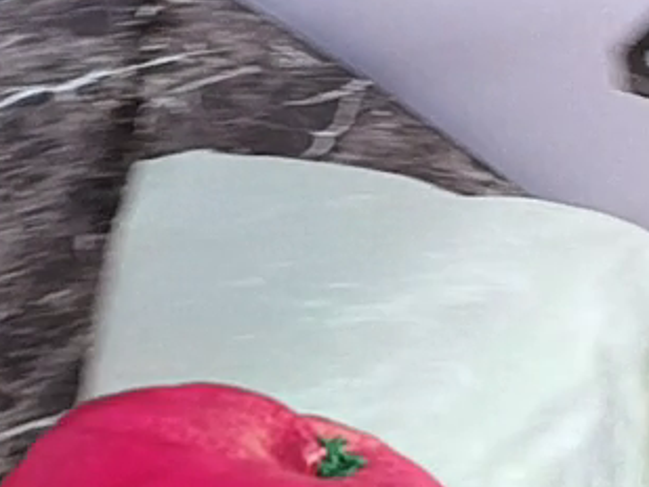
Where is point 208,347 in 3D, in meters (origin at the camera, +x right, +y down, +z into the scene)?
(-0.047, 0.043, 0.293)

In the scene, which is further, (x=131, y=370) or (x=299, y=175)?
(x=299, y=175)

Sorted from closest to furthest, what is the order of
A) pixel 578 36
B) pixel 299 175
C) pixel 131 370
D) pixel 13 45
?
pixel 131 370 → pixel 299 175 → pixel 13 45 → pixel 578 36

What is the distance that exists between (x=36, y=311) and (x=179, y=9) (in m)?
0.412

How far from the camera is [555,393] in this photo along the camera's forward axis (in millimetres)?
334

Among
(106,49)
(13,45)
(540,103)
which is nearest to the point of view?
(13,45)

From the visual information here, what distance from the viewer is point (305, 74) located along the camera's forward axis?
0.698 meters

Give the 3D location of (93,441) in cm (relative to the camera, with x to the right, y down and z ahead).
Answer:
(-2.5, 2.2, 7.3)

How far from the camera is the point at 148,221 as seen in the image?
348 mm

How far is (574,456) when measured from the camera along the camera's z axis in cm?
31.9

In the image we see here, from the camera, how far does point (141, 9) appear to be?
0.679 meters

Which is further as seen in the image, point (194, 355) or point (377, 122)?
point (377, 122)

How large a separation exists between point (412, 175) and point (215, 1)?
0.959 feet

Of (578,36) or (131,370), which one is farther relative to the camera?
(578,36)

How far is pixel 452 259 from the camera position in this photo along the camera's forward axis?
35.0cm

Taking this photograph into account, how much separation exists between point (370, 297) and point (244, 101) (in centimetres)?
34.7

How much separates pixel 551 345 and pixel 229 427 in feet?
0.944

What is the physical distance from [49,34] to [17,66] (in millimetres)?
61

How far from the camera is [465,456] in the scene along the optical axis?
30.6 centimetres

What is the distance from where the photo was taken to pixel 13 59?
0.556 meters

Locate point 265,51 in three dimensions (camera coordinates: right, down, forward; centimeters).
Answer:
(-5.5, -19.2, 70.3)

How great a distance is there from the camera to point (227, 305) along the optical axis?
311 millimetres

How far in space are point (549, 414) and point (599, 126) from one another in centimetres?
46.3
